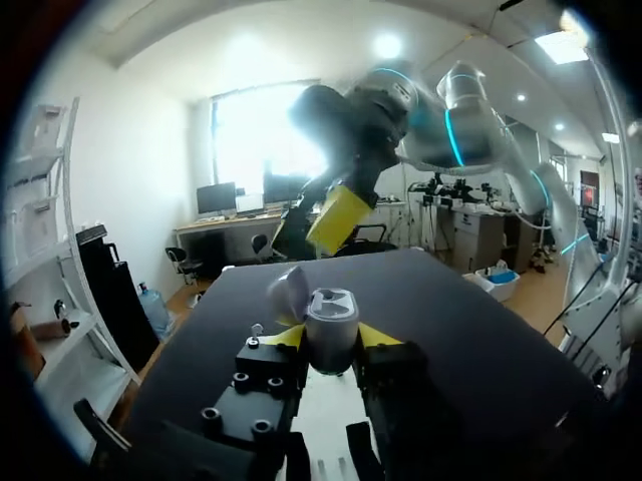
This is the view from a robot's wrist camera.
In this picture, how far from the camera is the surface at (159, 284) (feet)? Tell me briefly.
The depth is 5.5 feet.
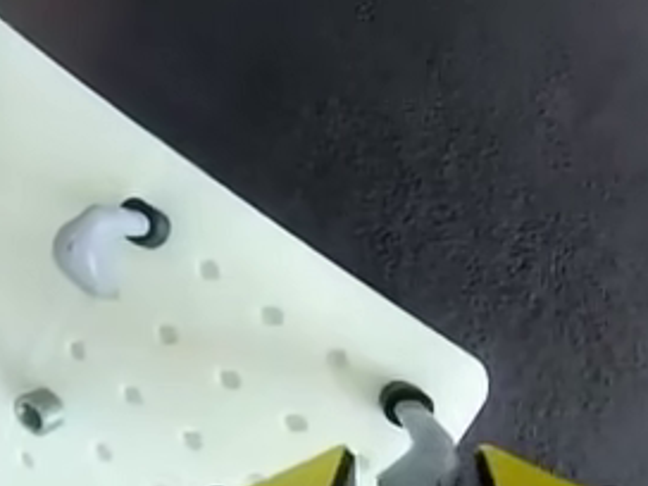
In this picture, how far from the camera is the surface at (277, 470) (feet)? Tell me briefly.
The depth is 0.4 feet.
